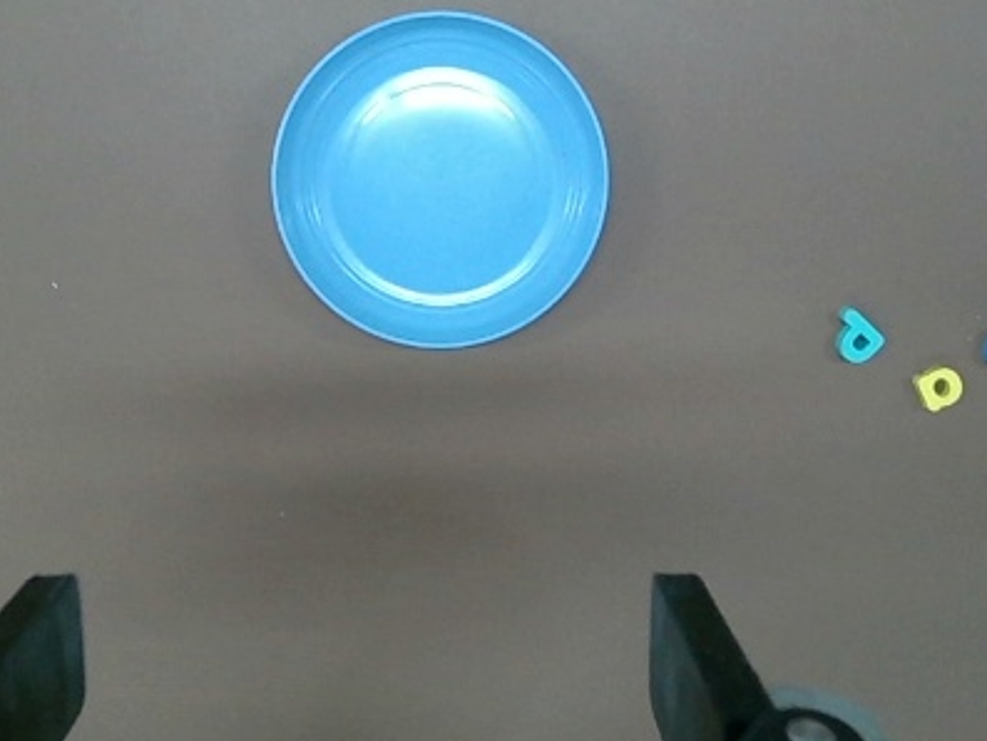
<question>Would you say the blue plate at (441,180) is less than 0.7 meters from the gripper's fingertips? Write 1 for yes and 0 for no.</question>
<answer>1</answer>
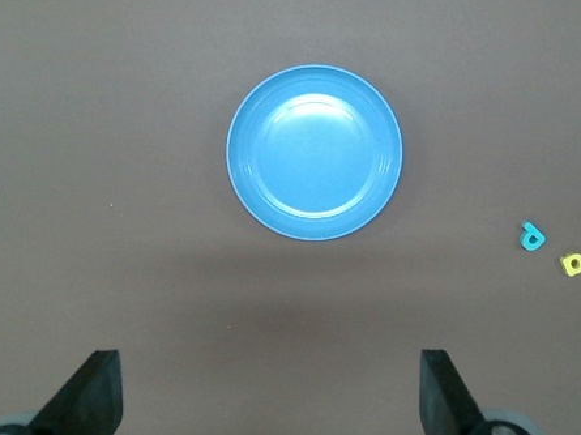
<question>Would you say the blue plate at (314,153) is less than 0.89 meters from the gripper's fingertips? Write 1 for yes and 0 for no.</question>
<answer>1</answer>
